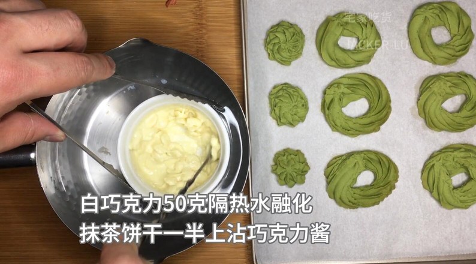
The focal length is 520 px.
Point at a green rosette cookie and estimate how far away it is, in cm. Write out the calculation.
Location: (350, 174)
Edges: (327, 183), (397, 173)
Size in the image = sqrt((397 - 327)^2 + (183 - 173)^2) = 71 px
Physical size: about 6.4 cm
Depth = focal length * physical size / size in the image = 520 * 6.4 / 71 = 46.9 cm
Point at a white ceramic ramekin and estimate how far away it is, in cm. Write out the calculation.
Location: (147, 110)
Edges: (117, 143), (229, 142)
Size in the image = sqrt((229 - 117)^2 + (143 - 142)^2) = 112 px
Physical size: about 8.5 cm
Depth = focal length * physical size / size in the image = 520 * 8.5 / 112 = 39.5 cm
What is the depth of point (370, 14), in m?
0.488
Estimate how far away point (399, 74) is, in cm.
48.5
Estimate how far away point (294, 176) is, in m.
0.455
